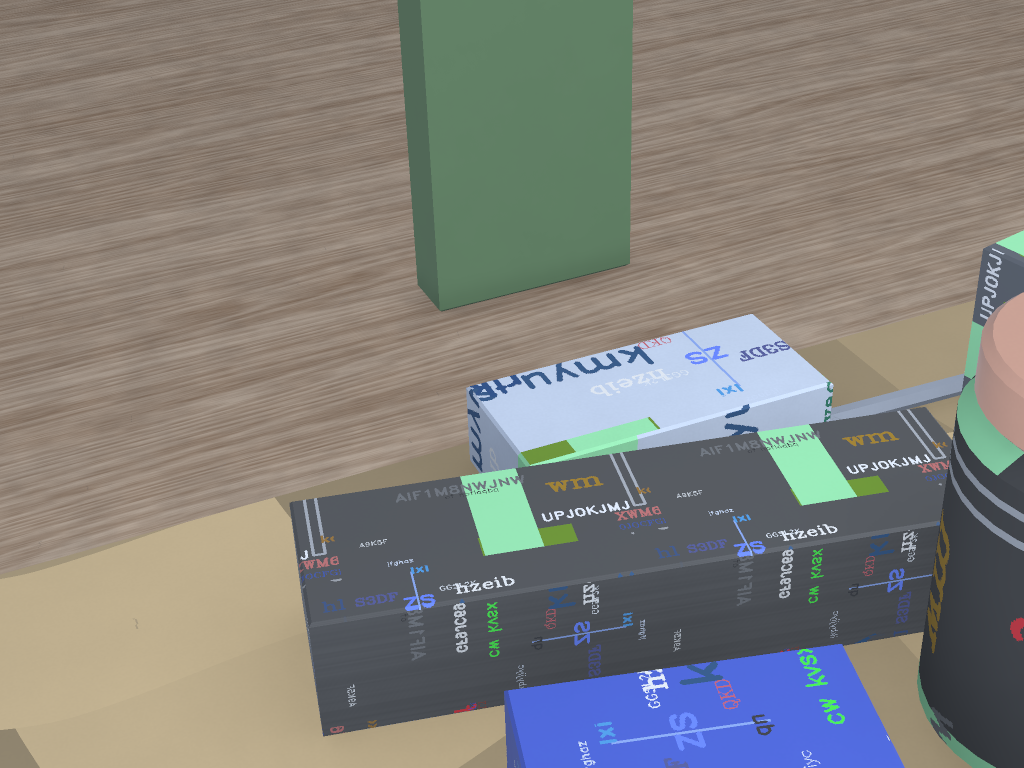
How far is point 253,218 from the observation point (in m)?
2.112

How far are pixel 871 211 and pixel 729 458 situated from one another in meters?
1.746

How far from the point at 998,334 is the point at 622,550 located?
0.101 m

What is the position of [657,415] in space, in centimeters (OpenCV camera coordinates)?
(4.0, 0.9, 43.1)

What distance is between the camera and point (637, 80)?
2.484m

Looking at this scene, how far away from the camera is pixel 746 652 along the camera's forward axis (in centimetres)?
38.3

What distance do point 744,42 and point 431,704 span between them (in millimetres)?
2366

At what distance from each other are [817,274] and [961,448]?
64.69 inches

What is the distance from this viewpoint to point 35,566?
0.426 m

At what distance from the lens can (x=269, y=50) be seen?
264.5 centimetres

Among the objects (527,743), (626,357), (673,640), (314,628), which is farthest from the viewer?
(626,357)

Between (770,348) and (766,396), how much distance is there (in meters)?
0.026

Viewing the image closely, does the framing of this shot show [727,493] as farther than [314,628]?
Yes

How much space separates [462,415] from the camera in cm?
169.5

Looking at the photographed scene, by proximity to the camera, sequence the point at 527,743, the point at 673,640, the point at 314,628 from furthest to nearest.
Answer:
the point at 673,640
the point at 314,628
the point at 527,743

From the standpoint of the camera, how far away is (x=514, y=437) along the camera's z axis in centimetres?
42.4

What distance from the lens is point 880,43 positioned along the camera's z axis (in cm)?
258.7

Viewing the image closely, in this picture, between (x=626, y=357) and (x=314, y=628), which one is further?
(x=626, y=357)

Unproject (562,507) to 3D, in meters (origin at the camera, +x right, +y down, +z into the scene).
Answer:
(0.012, 0.030, 0.383)

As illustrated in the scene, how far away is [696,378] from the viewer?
44.6cm

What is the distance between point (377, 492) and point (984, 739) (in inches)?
6.05

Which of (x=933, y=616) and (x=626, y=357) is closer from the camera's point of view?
(x=933, y=616)

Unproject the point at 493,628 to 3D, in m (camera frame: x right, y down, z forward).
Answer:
(-0.004, 0.056, 0.362)
